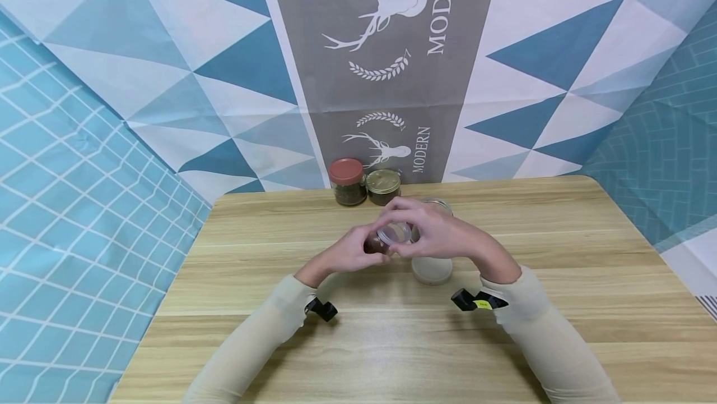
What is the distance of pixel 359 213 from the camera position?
65.7cm

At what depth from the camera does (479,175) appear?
2.209ft

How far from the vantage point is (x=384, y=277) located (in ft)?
1.716

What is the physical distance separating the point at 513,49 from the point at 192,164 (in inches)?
27.63

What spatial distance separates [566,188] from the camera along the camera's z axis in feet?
2.122

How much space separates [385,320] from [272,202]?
0.434m

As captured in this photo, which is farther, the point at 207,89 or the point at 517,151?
the point at 517,151

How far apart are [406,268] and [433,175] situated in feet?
0.915

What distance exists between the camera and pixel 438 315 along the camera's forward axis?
0.473m

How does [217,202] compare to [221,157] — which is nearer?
[221,157]

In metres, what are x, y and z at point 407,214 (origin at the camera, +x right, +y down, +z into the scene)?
(0.060, 0.021, 0.366)

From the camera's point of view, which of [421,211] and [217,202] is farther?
[217,202]

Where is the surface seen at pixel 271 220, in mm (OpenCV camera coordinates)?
(-235, 53, 655)

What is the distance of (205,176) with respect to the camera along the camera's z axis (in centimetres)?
66.0

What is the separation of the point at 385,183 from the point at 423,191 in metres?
0.132

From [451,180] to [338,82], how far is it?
0.396 metres

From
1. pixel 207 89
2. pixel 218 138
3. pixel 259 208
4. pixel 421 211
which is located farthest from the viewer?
pixel 259 208

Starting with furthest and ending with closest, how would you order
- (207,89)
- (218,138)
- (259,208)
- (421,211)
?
(259,208) > (218,138) > (207,89) > (421,211)

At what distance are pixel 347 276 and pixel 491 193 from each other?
17.04 inches

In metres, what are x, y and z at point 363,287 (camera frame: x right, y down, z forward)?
(-0.002, 0.188, 0.516)

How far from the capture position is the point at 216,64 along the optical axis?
1.462ft

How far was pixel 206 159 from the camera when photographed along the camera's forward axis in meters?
0.614

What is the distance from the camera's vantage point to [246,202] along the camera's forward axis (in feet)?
2.315
